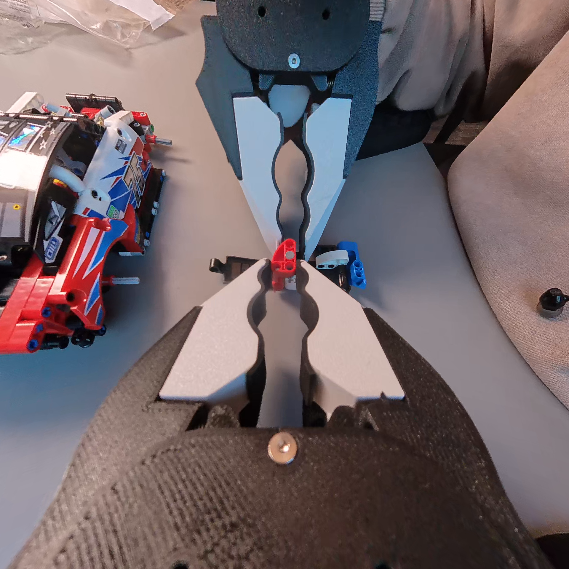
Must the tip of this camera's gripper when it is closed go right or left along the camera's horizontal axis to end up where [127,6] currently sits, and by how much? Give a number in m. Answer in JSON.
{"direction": "left", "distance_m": 0.215}

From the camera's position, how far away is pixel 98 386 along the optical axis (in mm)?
144

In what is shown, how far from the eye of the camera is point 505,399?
166 mm

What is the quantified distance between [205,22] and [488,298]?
0.865 ft

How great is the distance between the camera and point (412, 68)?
0.226 metres

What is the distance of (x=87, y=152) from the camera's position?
0.606 feet

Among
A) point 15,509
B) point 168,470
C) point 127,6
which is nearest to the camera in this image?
point 168,470

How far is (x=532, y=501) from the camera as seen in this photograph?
0.460ft

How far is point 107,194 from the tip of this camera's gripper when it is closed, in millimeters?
127

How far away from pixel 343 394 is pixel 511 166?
0.260 metres

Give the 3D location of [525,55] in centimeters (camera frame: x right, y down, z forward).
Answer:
(21.1, -20.1, 20.9)

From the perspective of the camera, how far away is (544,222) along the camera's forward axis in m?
0.183

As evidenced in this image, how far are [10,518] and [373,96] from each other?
0.929 feet

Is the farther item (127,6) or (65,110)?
(127,6)

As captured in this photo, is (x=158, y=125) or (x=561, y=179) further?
(x=158, y=125)

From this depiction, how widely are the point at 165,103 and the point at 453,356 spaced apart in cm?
39.0

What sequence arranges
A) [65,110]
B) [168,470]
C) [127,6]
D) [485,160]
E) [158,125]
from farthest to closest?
1. [127,6]
2. [158,125]
3. [485,160]
4. [65,110]
5. [168,470]

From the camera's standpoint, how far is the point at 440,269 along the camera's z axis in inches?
8.33

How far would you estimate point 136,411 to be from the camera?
0.197ft

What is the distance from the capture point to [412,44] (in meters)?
0.210

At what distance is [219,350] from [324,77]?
147mm

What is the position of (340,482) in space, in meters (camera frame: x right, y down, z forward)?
(0.011, 0.038, 0.045)

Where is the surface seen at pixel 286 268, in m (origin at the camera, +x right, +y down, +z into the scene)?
(0.001, -0.010, 0.148)

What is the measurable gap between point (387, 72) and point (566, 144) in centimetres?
15.4

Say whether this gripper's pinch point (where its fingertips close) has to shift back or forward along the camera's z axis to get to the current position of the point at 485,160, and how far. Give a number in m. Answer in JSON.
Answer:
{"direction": "forward", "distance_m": 0.070}

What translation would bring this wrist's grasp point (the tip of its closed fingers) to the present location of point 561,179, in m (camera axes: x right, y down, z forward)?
(0.202, -0.062, 0.021)
